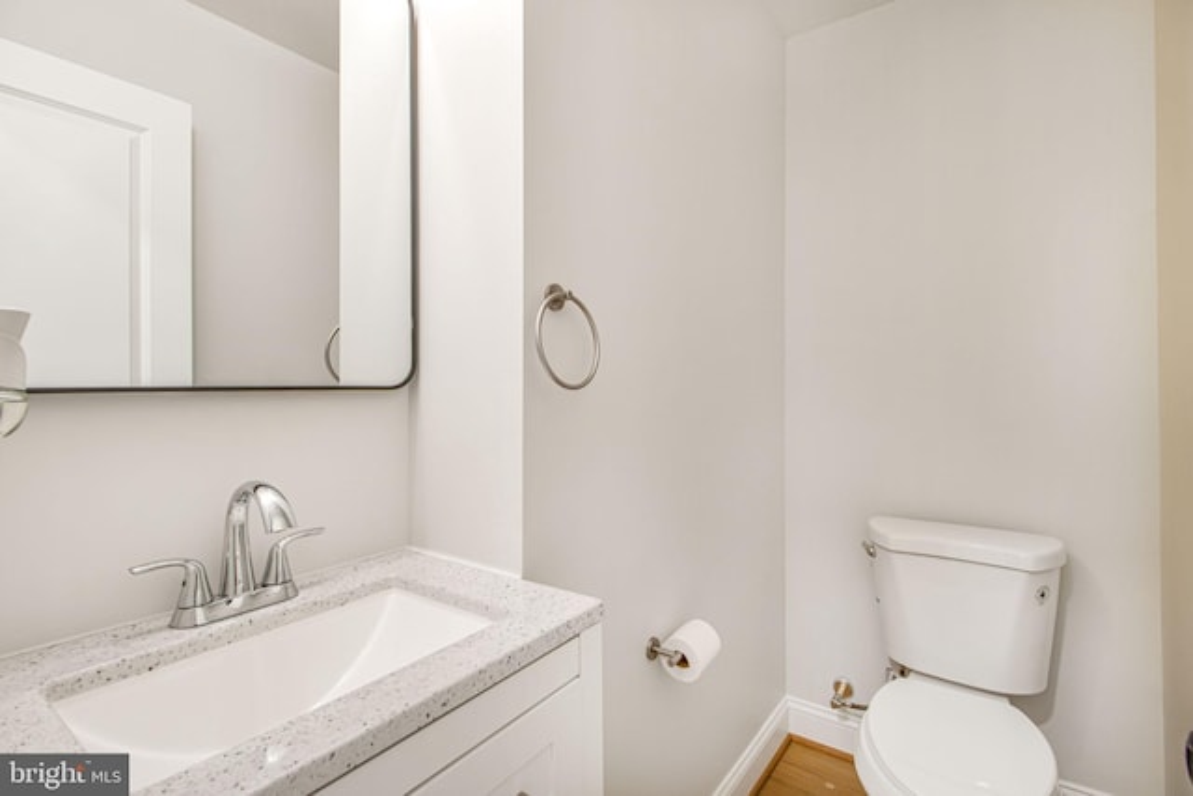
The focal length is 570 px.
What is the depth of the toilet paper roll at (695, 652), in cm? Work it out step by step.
Endpoints: (712, 624), (669, 675)
Real size ≈ 13.9 cm
Size in the image = √((712 - 669)² + (675 - 624)²) = 67 px
Depth = focal length × real size / size in the image = 570 × 13.9 / 67 = 118.3 cm
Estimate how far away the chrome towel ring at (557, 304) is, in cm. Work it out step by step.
Endpoints: (567, 288), (567, 390)
Real size ≈ 17.0 cm
Size in the image = 390 - 288 = 102 px
Depth = focal length × real size / size in the image = 570 × 17.0 / 102 = 95.0 cm
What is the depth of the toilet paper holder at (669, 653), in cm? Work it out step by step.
Endpoints: (645, 650), (688, 661)
Real size ≈ 9.5 cm
Size in the image = √((688 - 645)² + (661 - 650)²) = 44 px
Depth = focal length × real size / size in the image = 570 × 9.5 / 44 = 123.1 cm
